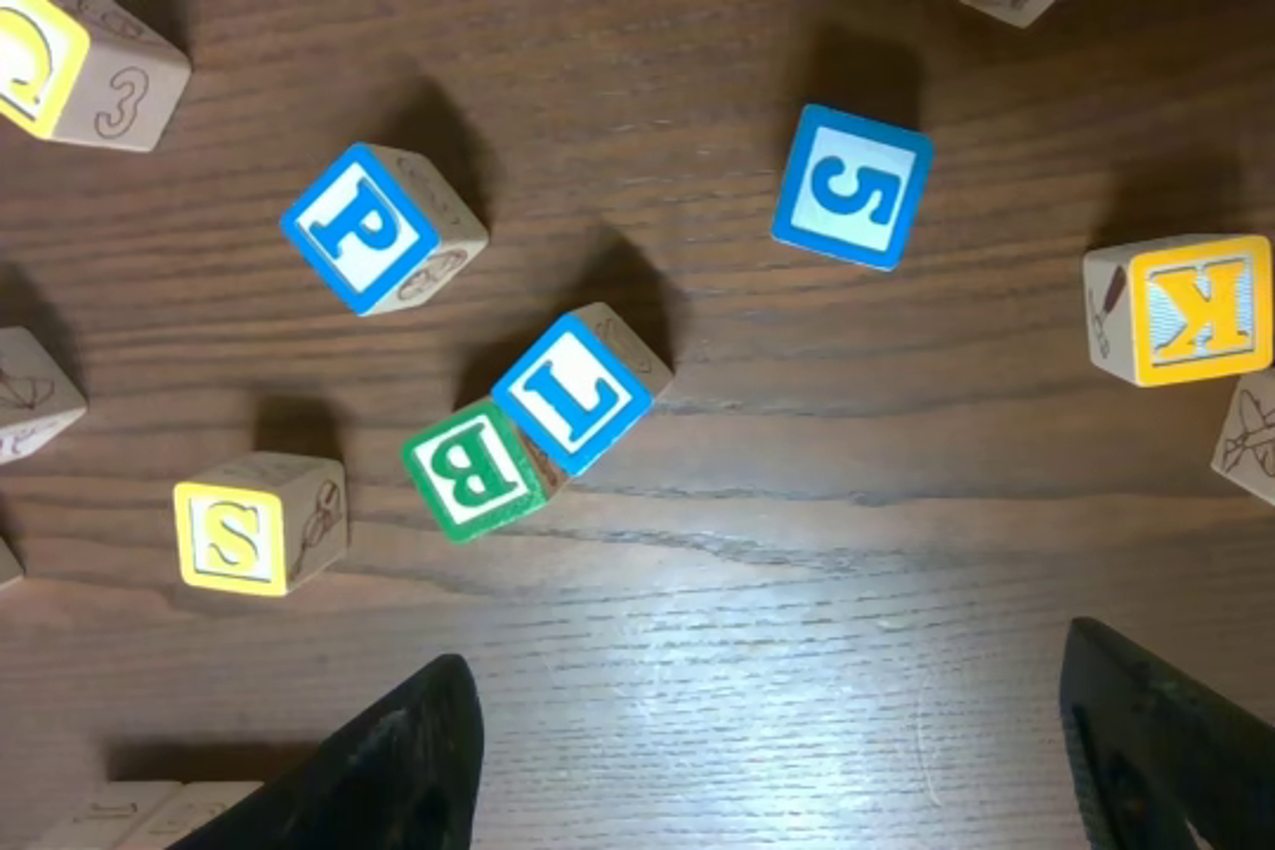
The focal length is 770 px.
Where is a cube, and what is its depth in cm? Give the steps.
Location: (383, 227)
Endpoints: (328, 286), (438, 176)
Apparent size = √((438 − 328)² + (286 − 176)²) = 156 px
Actual size ≈ 3.9 cm
Distance = focal length × actual size / apparent size = 770 × 3.9 / 156 = 19.2 cm
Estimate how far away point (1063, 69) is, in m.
0.19
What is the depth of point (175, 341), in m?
0.22
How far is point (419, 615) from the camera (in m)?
0.24
